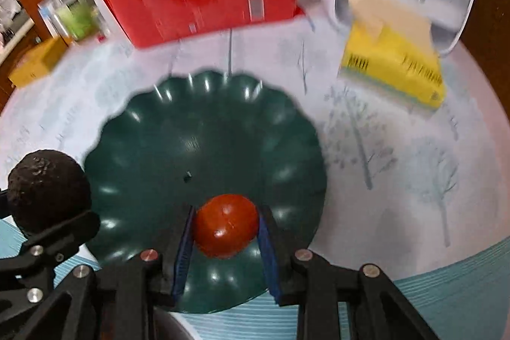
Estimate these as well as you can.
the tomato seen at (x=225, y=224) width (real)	35 millimeters
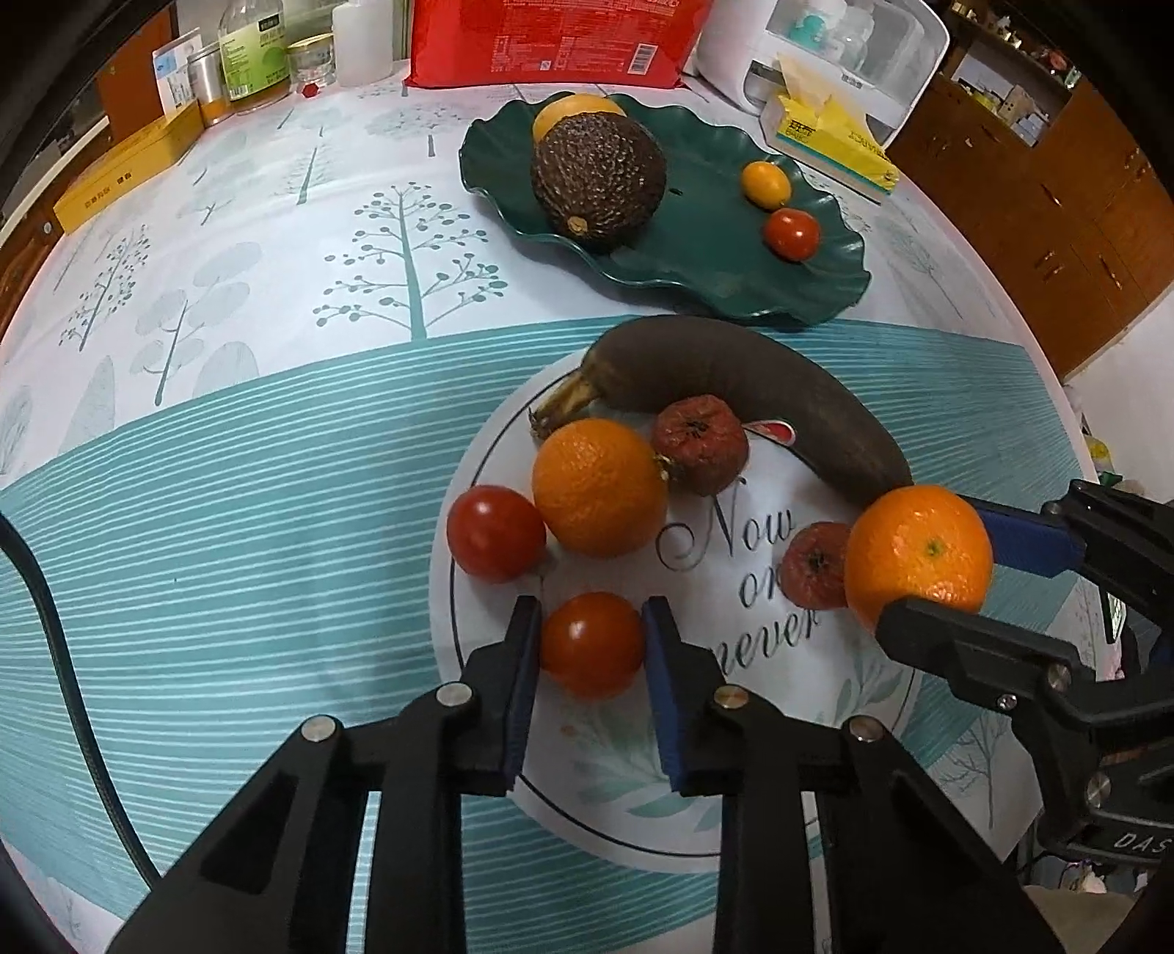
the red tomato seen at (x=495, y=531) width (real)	26 millimeters
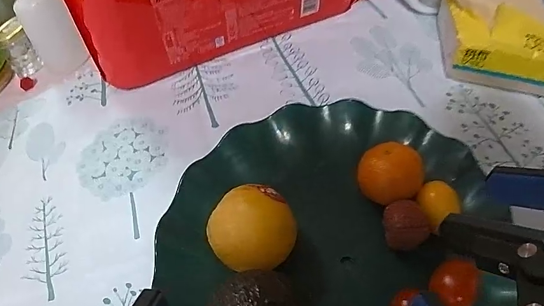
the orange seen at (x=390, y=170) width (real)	45 millimeters
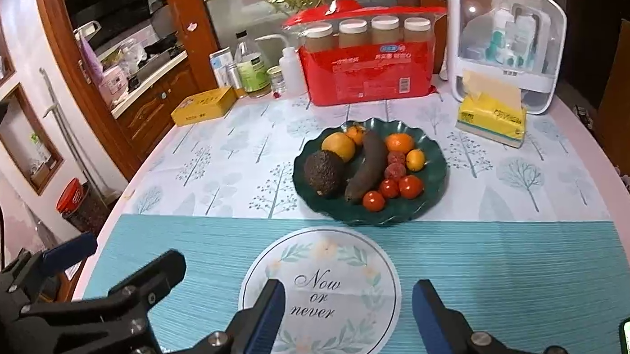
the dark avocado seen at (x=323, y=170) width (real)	59 millimeters
